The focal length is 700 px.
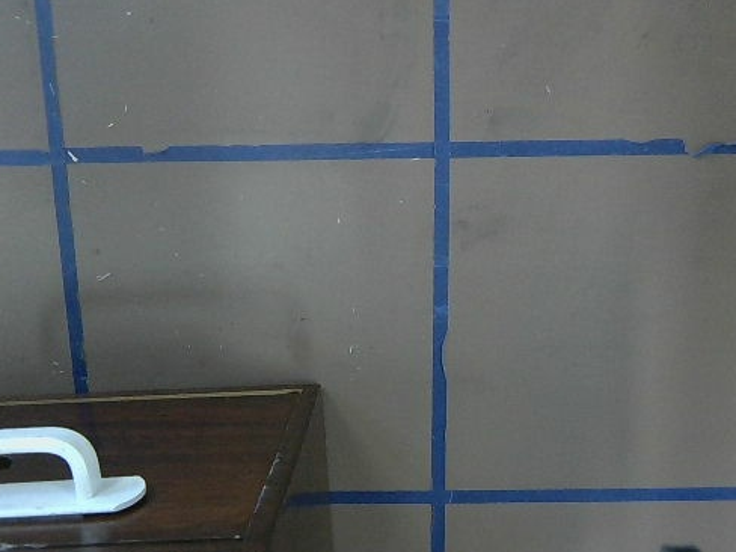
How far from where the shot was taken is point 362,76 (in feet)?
1.446

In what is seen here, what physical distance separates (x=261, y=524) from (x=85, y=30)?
320mm

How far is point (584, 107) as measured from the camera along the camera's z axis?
440 mm

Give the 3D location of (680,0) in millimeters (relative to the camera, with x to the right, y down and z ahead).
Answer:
(190, -167, 427)

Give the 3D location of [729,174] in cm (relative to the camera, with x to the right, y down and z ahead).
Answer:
(23.0, -6.5, 44.4)

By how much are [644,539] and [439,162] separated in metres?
0.306

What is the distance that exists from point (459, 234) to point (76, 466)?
26.1 centimetres

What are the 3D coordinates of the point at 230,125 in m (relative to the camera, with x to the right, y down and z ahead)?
(-0.087, -0.094, 0.448)

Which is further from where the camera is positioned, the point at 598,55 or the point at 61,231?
the point at 61,231

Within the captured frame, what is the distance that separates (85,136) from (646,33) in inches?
13.95

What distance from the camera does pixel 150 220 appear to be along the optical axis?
46.0 centimetres

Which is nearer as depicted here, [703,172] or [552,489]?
[703,172]

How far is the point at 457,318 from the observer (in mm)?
465

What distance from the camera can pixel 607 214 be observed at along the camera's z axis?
45.1 cm

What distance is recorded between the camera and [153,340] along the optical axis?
0.474m

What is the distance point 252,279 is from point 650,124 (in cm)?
27.3

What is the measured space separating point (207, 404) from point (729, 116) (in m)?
0.378

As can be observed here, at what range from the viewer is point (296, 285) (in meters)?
0.465

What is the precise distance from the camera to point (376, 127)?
44.6 cm

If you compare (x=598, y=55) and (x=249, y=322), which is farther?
(x=249, y=322)

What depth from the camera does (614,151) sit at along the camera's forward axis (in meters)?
0.444
